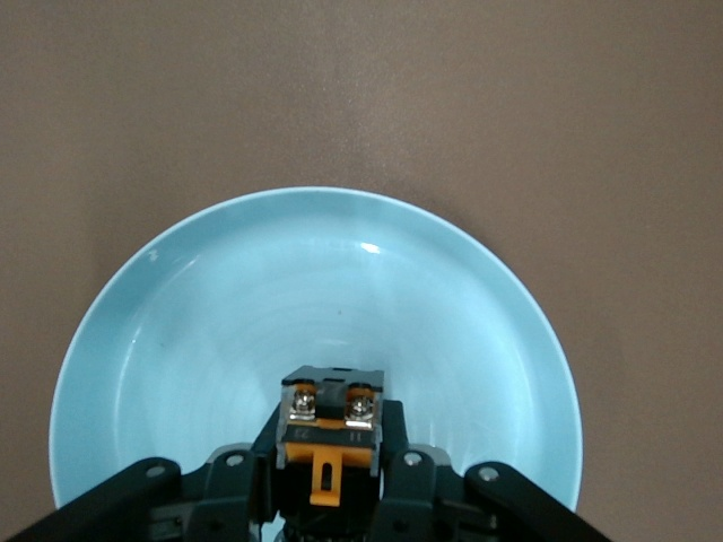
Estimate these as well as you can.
Q: For this image, determine the depth of the spot at (208, 229). Report lengths in centimeters.
A: 15.4 cm.
Q: Depth of the spot at (321, 95) from the viewer in centimeters?
A: 16.7 cm.
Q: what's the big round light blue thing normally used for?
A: it's a dish, normally used for serving or holding food.
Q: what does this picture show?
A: a black gripper holds a small black and orange part with metal screws over a shiny light blue dish on a plain brown surface.
Q: Need the farther of the spot at (332, 420) and the plate at (226, 294) from the camera.
A: The plate.
Q: i need the depth for the spot at (313, 171)
Report lengths in centimeters.
A: 16.8 cm.
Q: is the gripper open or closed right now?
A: closed, holding a small part
